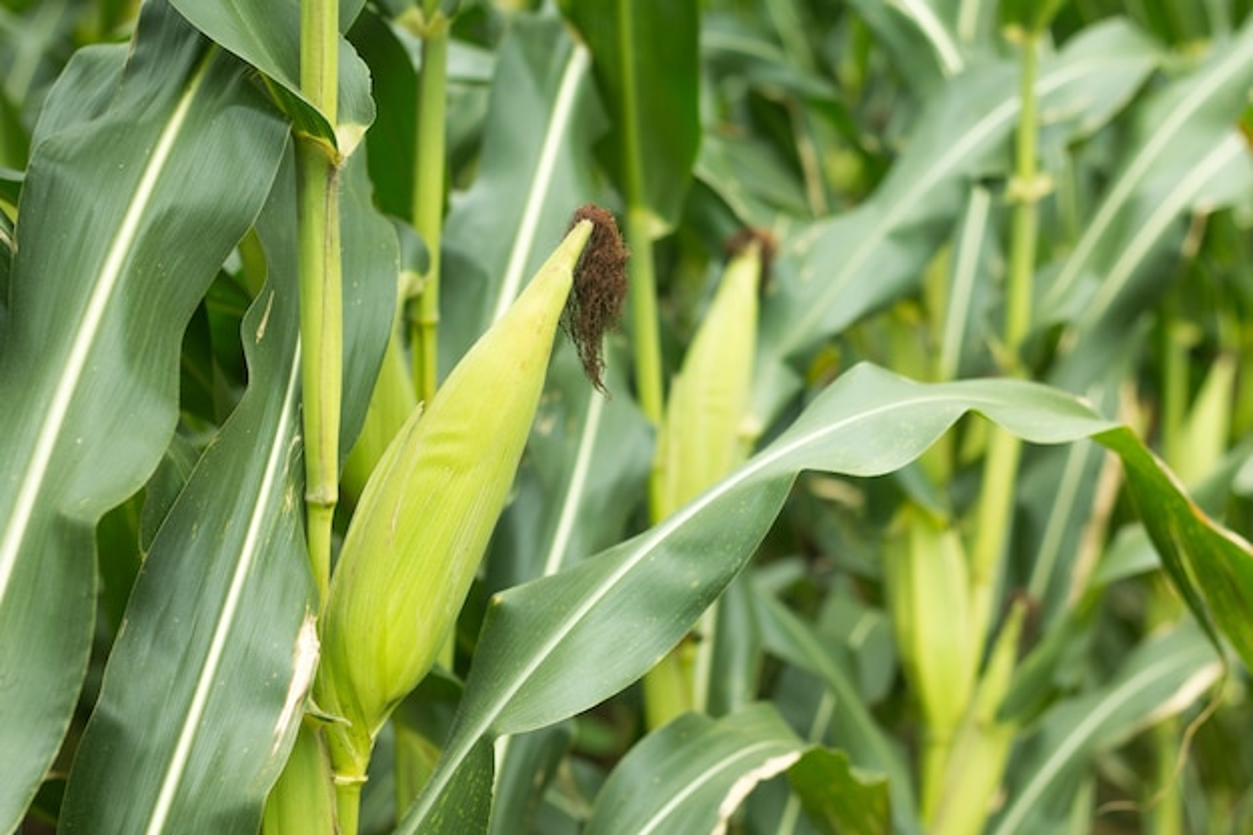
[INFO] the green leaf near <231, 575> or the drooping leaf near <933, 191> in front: green leaf
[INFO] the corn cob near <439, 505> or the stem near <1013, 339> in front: corn cob
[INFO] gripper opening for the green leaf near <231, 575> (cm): 7.9
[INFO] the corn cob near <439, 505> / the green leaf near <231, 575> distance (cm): 10.5
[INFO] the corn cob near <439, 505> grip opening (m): 0.060
